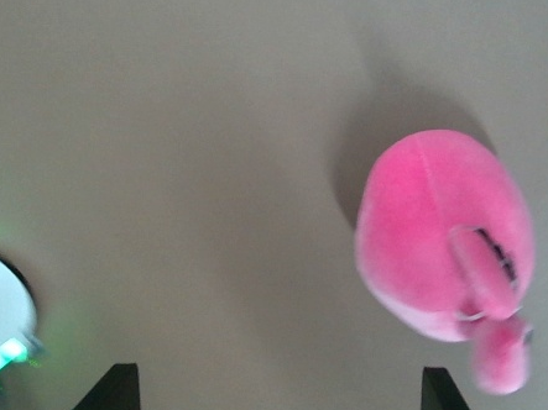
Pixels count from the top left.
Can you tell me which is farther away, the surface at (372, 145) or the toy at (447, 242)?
the surface at (372, 145)

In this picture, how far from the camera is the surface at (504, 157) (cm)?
41.1 cm

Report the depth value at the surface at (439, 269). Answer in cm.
33.1 cm

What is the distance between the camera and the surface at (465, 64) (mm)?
394 mm

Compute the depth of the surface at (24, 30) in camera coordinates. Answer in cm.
48.9 cm

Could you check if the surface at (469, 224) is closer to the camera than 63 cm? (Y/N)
Y

